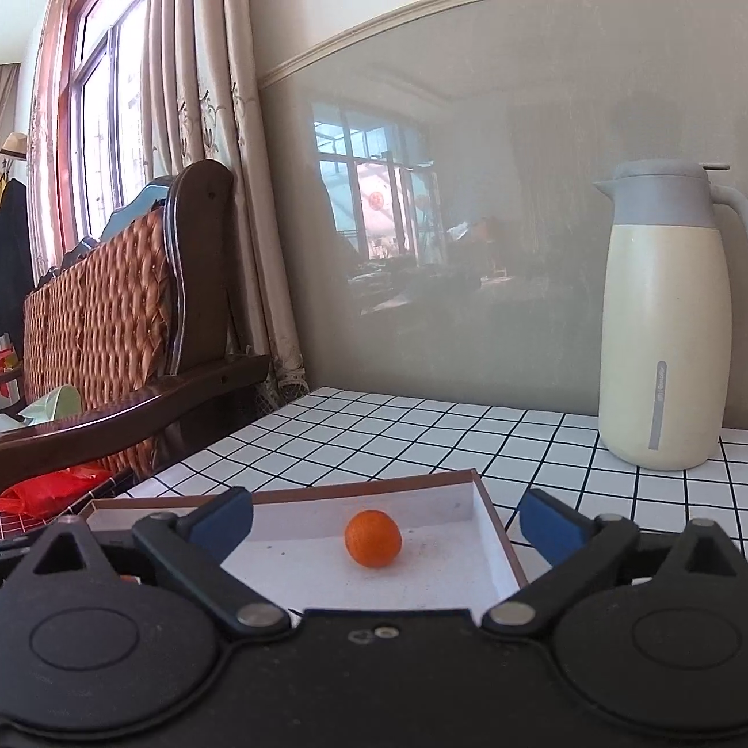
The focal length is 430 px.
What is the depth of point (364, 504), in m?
0.31
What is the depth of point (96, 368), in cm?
75.9
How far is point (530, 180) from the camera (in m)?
0.44
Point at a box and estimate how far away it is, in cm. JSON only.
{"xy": [492, 520], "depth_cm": 25.2}
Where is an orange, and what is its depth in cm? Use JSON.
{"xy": [373, 539], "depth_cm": 26.8}
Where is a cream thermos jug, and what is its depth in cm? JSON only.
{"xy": [666, 310], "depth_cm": 29.0}
